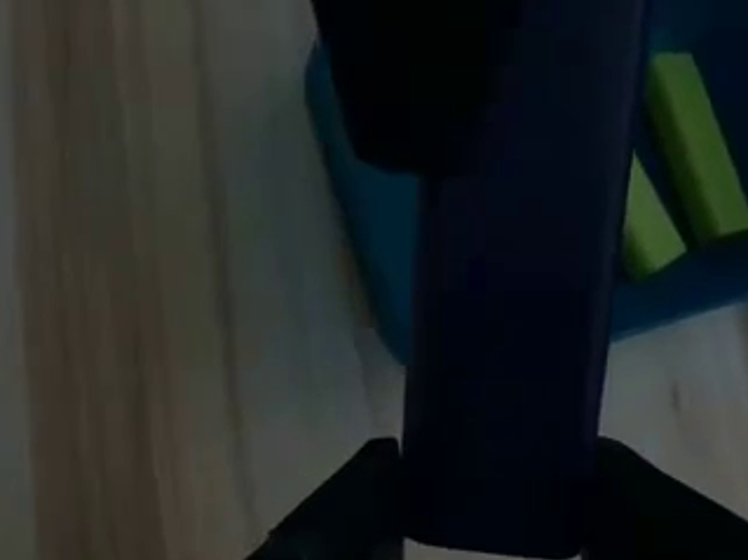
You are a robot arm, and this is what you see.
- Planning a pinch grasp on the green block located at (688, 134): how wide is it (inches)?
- Looks like 0.9 inches.
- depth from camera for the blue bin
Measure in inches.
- The camera is 11.1 inches from the blue bin.
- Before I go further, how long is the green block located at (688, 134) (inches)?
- Somewhere around 3.0 inches.
